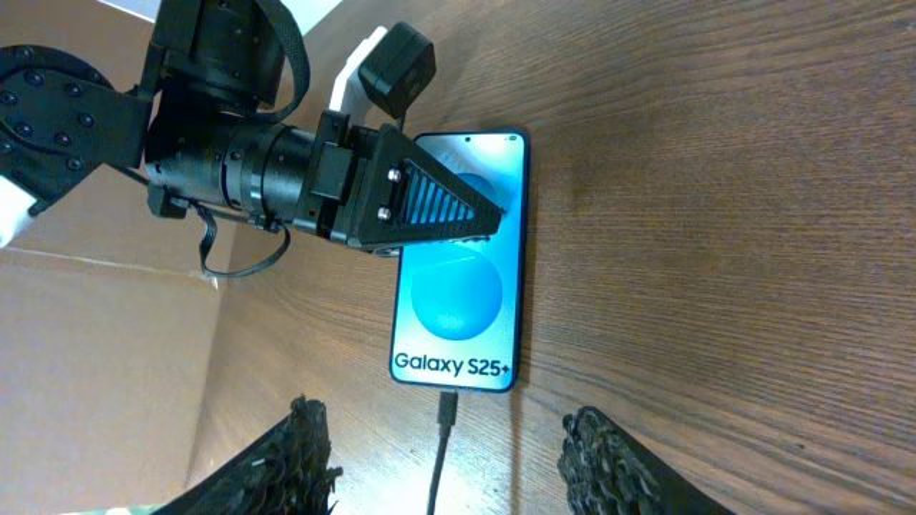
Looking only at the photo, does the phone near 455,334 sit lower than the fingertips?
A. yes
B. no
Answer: B. no
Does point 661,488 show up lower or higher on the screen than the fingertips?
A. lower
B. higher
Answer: A. lower
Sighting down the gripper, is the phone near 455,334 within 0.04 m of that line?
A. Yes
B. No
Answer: B. No
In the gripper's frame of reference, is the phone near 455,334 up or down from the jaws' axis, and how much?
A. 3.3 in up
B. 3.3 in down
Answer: B. 3.3 in down
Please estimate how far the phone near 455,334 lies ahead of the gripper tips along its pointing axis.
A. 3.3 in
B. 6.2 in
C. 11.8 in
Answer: B. 6.2 in
